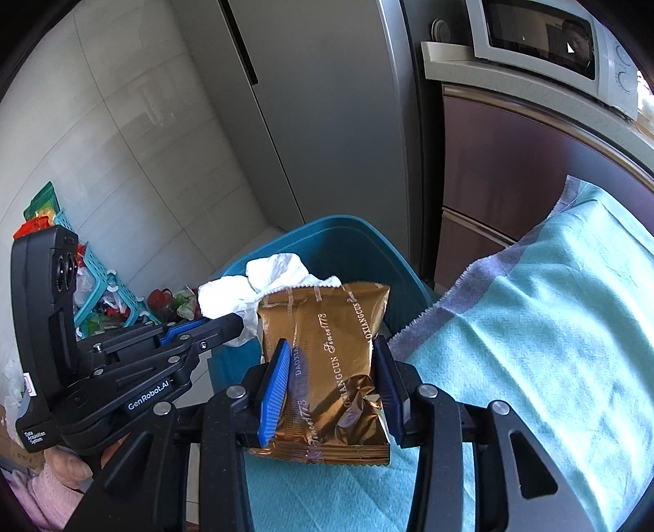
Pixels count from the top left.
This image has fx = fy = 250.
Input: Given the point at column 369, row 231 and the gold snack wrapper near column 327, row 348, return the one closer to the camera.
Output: the gold snack wrapper near column 327, row 348
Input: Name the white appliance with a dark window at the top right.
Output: A microwave oven.
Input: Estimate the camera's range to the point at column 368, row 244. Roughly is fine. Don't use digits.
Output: twenty-seven centimetres
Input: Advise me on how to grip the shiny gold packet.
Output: Pinch it gently by its sides.
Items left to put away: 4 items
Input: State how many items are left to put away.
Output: There are 4 items left to put away.
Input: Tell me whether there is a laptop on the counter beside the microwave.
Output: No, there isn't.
